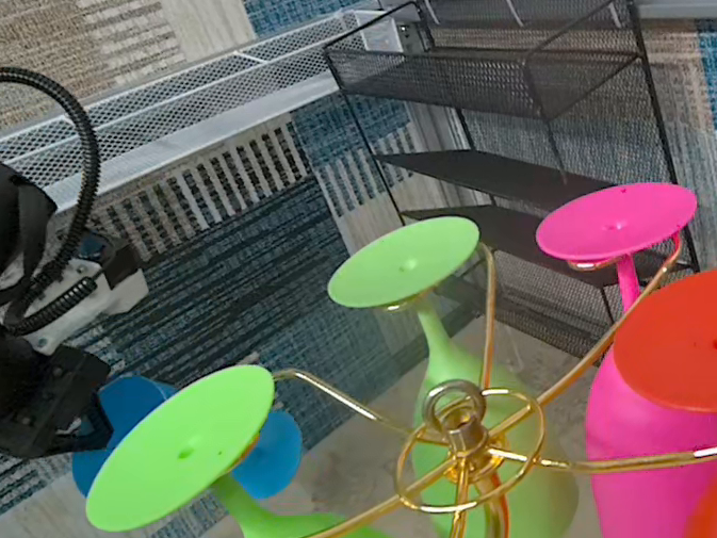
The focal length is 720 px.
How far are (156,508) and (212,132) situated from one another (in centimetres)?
51.6

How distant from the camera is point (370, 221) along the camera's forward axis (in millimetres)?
955

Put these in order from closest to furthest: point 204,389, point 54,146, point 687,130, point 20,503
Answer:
1. point 204,389
2. point 687,130
3. point 54,146
4. point 20,503

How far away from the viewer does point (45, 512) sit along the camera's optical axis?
857 mm

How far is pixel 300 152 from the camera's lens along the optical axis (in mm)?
896

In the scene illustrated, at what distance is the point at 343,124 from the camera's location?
0.912m

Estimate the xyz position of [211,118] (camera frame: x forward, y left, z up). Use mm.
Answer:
(800, 132, 142)

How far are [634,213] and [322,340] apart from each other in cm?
67.1

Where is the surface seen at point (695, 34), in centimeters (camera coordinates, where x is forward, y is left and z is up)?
(54.5, -27.4, 18.5)

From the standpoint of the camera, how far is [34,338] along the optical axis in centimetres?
57.1

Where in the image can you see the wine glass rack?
(481, 481)

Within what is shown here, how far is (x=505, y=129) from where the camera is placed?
81.7cm

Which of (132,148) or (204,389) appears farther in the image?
(132,148)

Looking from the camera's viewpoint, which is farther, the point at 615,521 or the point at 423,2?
the point at 423,2

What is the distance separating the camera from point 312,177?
90.9cm

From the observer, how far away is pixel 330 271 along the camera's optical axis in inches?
37.15

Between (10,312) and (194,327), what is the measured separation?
0.337 metres

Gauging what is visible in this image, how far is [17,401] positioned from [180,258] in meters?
0.322
